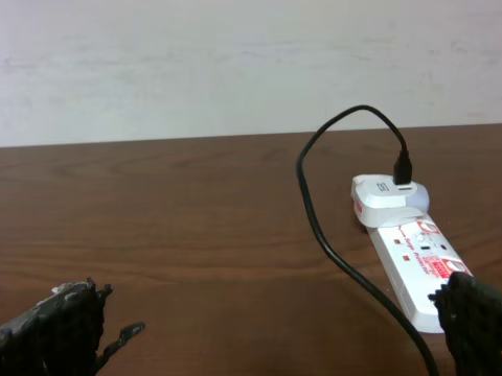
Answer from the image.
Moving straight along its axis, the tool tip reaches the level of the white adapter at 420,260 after 0.171 metres.
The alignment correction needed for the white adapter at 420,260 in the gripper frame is 0.136 metres right and 0.110 metres down.
